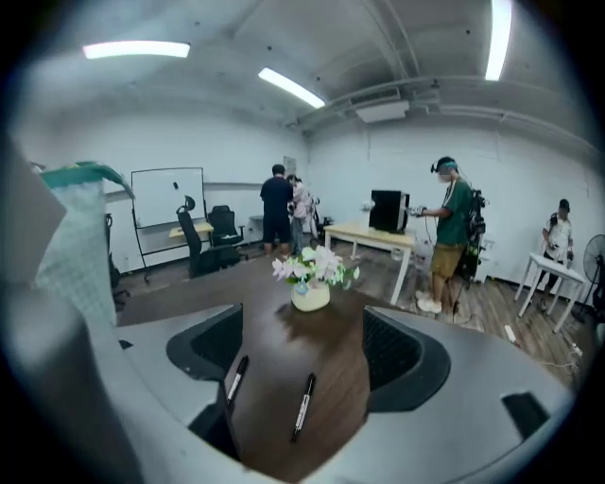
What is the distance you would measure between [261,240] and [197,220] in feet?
5.364

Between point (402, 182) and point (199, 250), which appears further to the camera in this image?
point (402, 182)

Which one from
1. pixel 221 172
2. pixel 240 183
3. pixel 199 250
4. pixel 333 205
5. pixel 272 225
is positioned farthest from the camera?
pixel 333 205

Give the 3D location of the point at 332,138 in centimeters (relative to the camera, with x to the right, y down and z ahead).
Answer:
(82.0, -267.0, 326.6)

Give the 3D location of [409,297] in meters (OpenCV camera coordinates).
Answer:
(1.332, 0.709, 1.435)

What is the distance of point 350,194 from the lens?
3278 millimetres

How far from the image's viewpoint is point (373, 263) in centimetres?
241.2

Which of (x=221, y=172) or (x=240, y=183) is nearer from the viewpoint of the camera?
(x=221, y=172)

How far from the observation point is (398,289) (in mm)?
1232

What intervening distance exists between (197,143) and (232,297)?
3102 mm

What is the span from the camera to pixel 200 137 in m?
2.053

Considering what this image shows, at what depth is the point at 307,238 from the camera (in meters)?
3.740

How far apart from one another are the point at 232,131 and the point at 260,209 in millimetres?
1874

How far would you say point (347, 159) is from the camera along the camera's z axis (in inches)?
123.11

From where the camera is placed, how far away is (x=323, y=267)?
1.245 feet

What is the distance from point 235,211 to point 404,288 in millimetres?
3412

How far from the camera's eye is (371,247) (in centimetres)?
320.0
